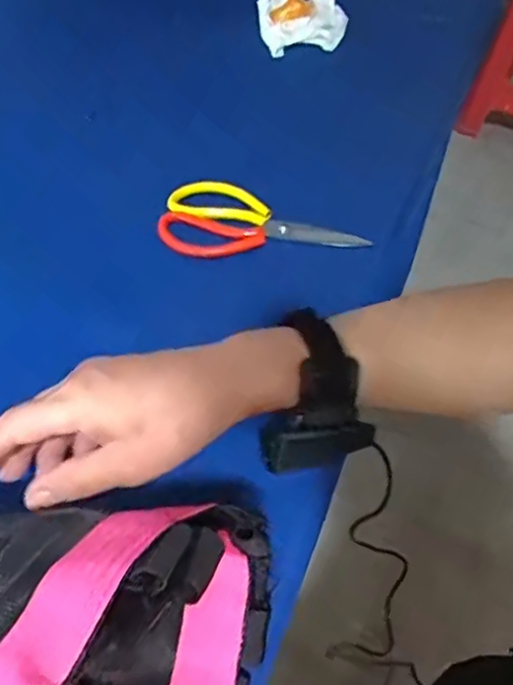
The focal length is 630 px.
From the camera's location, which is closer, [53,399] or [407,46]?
[53,399]

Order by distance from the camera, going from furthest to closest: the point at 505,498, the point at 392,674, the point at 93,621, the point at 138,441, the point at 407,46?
the point at 505,498 > the point at 392,674 > the point at 407,46 > the point at 138,441 > the point at 93,621

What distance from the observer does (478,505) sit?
4.282 ft

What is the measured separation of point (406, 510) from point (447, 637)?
27.8 cm

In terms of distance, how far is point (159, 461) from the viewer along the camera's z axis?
0.353 m

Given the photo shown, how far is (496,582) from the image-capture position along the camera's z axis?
4.360 feet

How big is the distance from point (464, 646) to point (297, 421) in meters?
1.178

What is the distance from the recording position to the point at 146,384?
0.356 m

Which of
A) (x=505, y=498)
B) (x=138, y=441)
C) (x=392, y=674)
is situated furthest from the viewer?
(x=505, y=498)

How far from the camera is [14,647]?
25.3 centimetres

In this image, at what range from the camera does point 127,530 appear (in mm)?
292

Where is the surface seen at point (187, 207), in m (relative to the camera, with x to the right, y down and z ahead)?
(-0.071, -0.139, 0.650)

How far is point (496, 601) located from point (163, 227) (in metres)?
1.123

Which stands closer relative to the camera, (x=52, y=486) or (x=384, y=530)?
(x=52, y=486)

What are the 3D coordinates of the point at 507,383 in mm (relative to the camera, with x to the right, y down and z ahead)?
(161, 26, 406)

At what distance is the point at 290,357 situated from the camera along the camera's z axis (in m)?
0.369

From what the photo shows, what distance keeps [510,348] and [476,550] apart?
1.061 m

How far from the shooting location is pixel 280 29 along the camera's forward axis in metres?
0.864

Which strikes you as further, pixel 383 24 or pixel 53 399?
pixel 383 24

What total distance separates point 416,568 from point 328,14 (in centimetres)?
108.1

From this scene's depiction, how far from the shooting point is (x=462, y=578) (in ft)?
4.397

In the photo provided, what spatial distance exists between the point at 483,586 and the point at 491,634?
10.0 cm

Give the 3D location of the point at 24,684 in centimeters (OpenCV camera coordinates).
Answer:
(-8.6, 12.6, 23.9)
